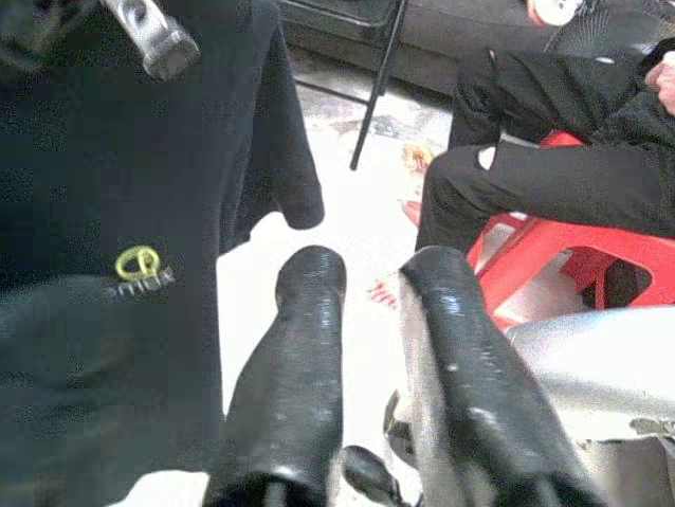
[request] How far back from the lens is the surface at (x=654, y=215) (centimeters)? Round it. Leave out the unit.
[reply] 59
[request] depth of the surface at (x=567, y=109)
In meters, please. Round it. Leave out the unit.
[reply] 0.83
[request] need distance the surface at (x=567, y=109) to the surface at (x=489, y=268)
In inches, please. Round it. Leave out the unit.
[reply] 14
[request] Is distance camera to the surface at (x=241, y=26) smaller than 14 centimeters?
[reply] no
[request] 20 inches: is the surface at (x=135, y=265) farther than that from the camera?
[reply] no
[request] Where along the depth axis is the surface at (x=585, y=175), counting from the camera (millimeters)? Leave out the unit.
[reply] 610
